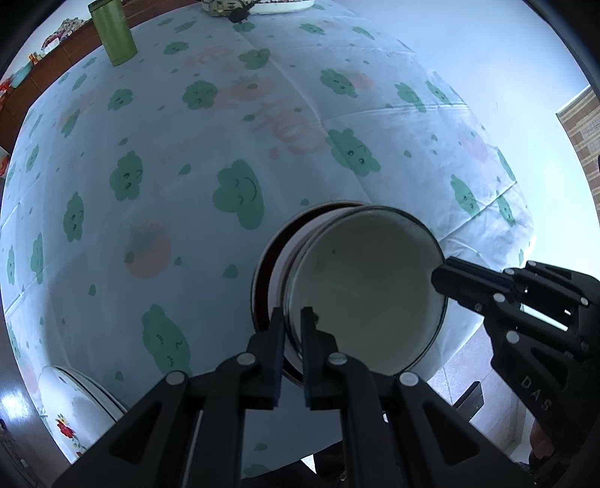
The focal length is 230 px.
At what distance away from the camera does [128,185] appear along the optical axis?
0.627ft

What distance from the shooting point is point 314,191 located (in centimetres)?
21.0

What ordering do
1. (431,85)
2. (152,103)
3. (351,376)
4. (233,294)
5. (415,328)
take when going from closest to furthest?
1. (351,376)
2. (415,328)
3. (233,294)
4. (152,103)
5. (431,85)

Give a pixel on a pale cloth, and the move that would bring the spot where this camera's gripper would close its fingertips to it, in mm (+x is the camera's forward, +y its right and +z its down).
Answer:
[187, 169], offset (70, -106, -123)

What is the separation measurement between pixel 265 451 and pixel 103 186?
33.1cm

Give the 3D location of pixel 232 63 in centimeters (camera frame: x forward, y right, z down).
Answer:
(23.3, -8.7, -27.7)

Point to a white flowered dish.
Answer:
(75, 405)

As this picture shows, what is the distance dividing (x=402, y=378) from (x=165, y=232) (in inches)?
8.25

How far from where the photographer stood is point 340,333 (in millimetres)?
152

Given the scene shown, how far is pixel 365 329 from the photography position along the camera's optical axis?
0.15 m

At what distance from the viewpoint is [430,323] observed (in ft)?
0.42

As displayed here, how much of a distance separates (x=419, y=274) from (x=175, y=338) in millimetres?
203

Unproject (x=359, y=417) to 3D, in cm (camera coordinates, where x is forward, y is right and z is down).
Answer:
(5.1, 1.8, 4.5)

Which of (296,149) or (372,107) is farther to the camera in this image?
(372,107)

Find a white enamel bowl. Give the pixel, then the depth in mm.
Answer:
(368, 300), 157 mm

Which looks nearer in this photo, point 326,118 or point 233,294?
point 233,294

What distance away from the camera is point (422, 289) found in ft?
0.46

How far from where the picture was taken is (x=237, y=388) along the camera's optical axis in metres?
0.06

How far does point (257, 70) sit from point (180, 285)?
0.943 ft

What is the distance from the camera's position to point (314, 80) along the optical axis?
23.9 centimetres
